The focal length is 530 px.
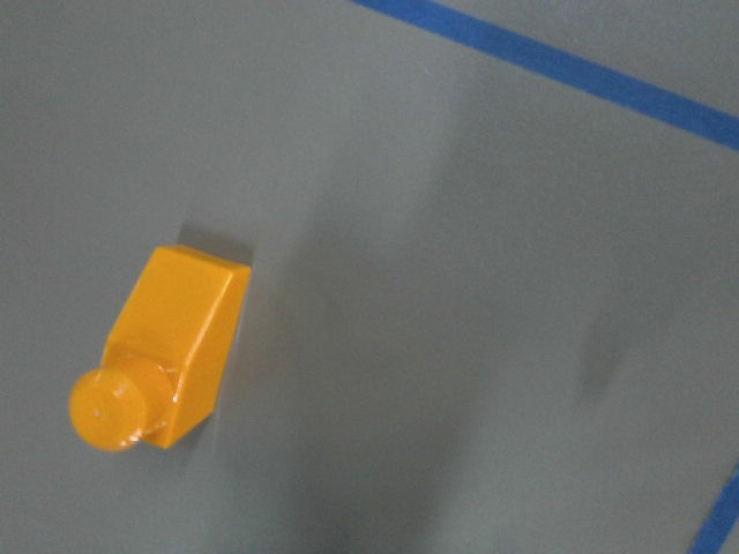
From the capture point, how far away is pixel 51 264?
22.2 cm

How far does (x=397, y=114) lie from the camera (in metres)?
0.197

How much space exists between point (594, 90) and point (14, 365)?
0.844 feet

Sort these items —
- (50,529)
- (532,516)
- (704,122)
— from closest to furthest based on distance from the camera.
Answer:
(704,122)
(532,516)
(50,529)

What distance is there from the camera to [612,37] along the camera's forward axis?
0.185 metres

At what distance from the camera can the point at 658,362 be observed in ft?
0.635

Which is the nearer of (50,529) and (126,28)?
(126,28)

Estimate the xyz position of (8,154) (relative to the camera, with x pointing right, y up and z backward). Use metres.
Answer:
(-0.149, 0.050, -0.219)

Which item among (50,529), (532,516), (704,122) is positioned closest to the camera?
(704,122)

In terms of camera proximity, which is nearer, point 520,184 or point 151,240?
point 520,184

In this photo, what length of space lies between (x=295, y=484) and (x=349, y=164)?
0.426 ft

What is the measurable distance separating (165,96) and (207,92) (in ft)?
0.056

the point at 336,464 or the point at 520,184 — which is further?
the point at 336,464

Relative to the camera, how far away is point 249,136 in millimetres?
205

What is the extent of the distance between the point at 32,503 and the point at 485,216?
0.231m

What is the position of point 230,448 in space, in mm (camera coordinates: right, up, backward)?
(-58, -71, -220)

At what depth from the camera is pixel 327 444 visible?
0.701 feet

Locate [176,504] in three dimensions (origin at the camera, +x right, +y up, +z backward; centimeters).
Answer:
(-8.2, -9.7, -22.6)

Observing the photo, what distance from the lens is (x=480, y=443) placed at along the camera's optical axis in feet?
0.674

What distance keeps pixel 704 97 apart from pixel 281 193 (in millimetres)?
154

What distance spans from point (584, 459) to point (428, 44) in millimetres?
164

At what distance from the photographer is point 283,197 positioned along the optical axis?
20.6 centimetres

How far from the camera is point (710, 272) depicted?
7.41 inches
